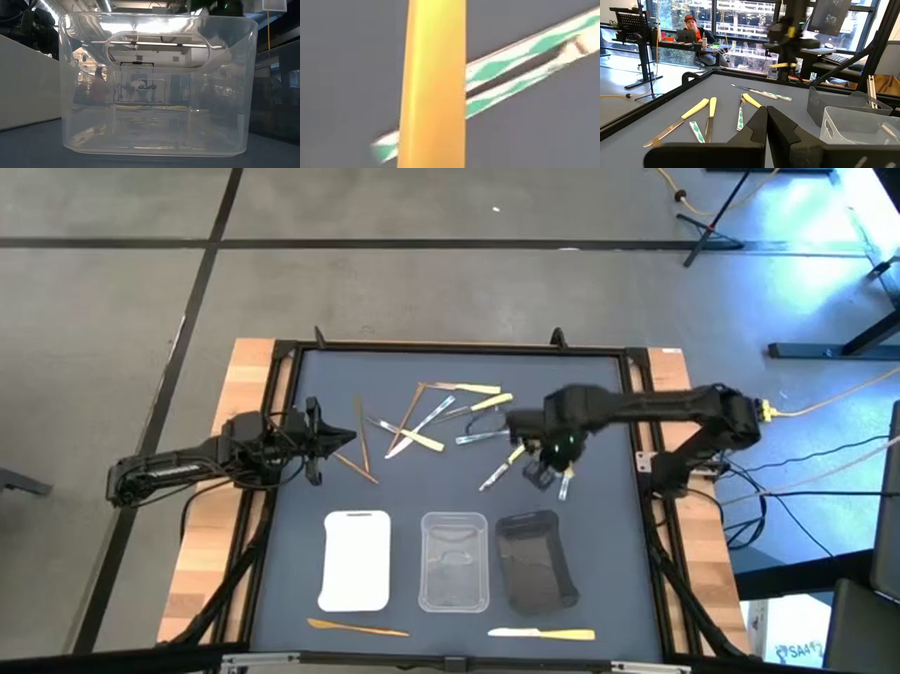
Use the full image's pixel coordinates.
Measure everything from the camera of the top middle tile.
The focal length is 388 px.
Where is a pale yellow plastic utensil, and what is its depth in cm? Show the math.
Pixel: (434, 98)
Opposite edges: (400, 112), (463, 114)
Size in the image = √((463 - 400)² + (114 - 112)²) = 63 px
Physical size ≈ 1.5 cm
Depth = focal length × physical size / size in the image = 388 × 1.5 / 63 = 9.2 cm
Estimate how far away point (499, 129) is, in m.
0.267
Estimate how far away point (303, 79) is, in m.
0.246
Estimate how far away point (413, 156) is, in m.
0.094
